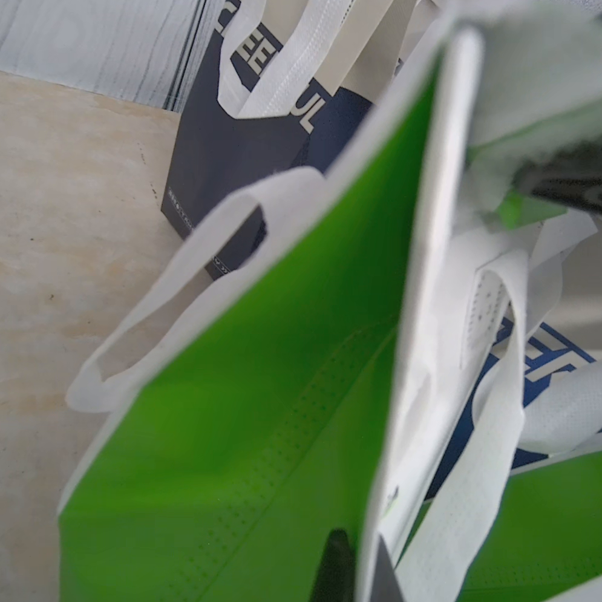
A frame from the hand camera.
* **lateral and vertical TCP move to the navy bag at [239, 134]:** 6.8 cm left / 6.5 cm up.
* **tool tip to the navy bag at [239, 134] along axis:** 22.7 cm.
